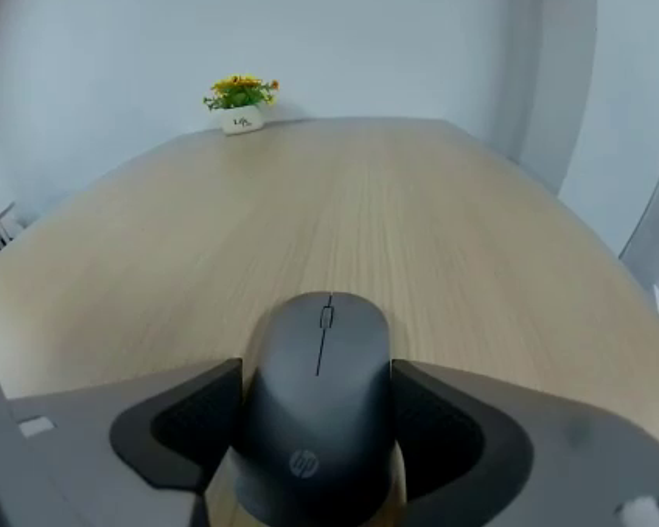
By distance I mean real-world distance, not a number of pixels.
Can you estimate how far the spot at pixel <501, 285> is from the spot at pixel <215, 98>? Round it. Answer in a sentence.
Between the spot at pixel <215, 98> and the spot at pixel <501, 285>, the distance is 0.79 meters.
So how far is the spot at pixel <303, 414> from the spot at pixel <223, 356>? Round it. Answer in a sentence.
The distance of the spot at pixel <303, 414> from the spot at pixel <223, 356> is about 0.06 meters.
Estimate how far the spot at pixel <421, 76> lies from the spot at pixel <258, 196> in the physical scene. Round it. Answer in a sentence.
The actual distance between the spot at pixel <258, 196> and the spot at pixel <421, 76> is close to 0.70 meters.
